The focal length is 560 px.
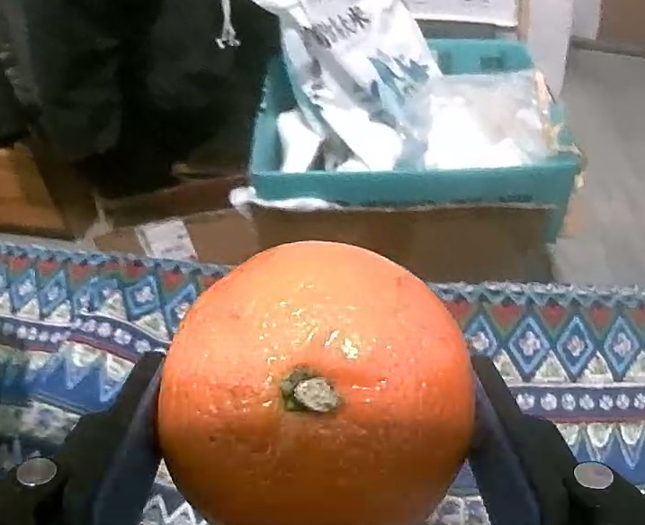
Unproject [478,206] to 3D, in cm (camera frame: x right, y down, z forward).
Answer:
(16.5, -5.8, 57.1)

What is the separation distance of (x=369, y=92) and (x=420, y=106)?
0.059 meters

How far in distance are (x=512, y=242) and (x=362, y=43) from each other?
0.290 metres

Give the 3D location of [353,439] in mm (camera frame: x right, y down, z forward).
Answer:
(5, 28, 84)

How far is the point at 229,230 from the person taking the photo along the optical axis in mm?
827

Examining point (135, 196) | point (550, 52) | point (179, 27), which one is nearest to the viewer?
point (179, 27)

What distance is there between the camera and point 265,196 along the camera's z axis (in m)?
0.582

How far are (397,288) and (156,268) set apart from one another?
1.202ft

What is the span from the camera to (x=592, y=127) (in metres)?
1.207

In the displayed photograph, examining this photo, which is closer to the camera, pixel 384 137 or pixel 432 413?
pixel 432 413

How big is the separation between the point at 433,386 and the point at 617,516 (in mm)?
38

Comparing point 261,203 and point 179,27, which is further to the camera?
point 179,27

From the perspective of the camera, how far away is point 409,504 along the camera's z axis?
90 millimetres

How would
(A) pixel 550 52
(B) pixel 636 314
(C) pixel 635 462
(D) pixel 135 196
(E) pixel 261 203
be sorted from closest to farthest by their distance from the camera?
(C) pixel 635 462, (B) pixel 636 314, (E) pixel 261 203, (D) pixel 135 196, (A) pixel 550 52

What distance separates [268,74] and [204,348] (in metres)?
0.630

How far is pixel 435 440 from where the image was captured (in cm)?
8.9

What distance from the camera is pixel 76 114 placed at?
24.90 inches

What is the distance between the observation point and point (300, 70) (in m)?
0.594

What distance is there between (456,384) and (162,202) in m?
0.842

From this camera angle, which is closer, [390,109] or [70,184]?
[390,109]

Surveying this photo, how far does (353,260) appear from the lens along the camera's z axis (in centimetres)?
10.0

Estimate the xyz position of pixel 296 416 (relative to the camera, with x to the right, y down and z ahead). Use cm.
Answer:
(-0.4, 2.4, 8.4)

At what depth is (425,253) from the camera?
0.634 m
